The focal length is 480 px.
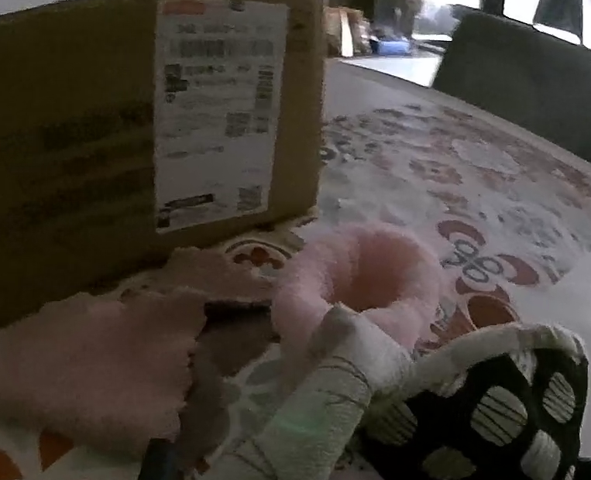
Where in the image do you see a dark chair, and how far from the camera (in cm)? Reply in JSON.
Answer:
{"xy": [554, 108], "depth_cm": 56.6}

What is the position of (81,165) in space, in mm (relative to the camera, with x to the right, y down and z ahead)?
(-99, -39, 209)

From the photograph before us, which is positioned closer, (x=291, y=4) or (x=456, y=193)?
(x=291, y=4)

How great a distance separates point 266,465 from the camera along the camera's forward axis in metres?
0.082

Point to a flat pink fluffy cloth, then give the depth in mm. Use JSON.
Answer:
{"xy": [83, 370], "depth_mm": 183}

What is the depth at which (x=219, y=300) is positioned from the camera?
0.713ft

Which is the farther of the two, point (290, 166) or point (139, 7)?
point (290, 166)

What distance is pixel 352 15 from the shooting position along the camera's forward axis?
7.850 feet

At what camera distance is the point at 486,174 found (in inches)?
16.48

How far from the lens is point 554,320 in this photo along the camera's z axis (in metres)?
0.255

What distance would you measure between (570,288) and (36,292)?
32.7cm

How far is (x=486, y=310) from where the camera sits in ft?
0.836

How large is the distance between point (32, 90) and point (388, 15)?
3245 mm

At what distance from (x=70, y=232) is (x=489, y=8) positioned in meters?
4.104

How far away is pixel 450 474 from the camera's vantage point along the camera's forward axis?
5.37 inches

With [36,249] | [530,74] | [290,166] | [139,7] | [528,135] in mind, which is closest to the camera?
[139,7]

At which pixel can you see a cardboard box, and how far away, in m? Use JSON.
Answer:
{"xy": [91, 146], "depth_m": 0.208}

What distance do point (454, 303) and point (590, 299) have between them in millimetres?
111

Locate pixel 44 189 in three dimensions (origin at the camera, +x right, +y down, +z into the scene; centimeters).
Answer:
(-11.5, -2.8, 20.1)

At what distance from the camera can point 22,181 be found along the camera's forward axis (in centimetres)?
19.2
